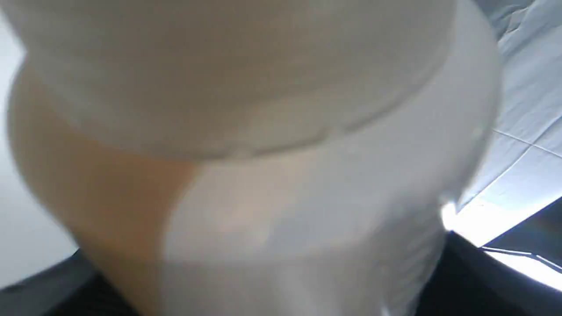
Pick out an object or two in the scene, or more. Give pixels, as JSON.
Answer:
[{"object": "bottle", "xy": [272, 184]}]

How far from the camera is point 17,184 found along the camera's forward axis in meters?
0.294

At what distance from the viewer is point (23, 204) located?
31.4 cm
